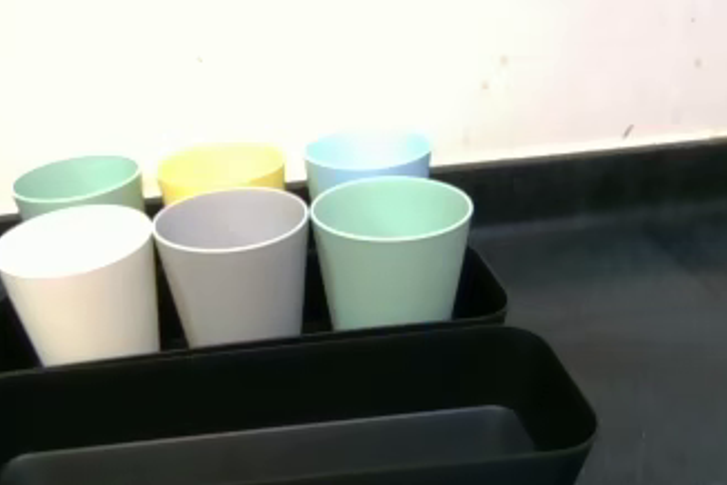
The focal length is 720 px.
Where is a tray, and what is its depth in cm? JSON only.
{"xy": [214, 450], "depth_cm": 33.7}
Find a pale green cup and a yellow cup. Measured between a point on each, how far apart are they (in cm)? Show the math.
Pale green cup: pixel (372, 281), depth ≈ 32.4 cm
Yellow cup: pixel (214, 167), depth ≈ 43.8 cm
Difference across the image ≈ 11.4 cm
Depth difference = 43.8 - 32.4 = 11.4 cm
Total distance = √(difference across the image² + depth difference²) = √(11.4² + 11.4²) = 16.1 cm
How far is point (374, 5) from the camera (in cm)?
43.6
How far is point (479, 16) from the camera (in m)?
0.45
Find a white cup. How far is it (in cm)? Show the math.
Pixel: (61, 279)
Edge pixels: (9, 293), (155, 274)
Apparent size = √((155 - 9)² + (293 - 274)²) = 147 px
Physical size ≈ 6.6 cm
Distance from the camera = focal length × physical size / apparent size = 720 × 6.6 / 147 = 32.3 cm
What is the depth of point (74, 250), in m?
0.36
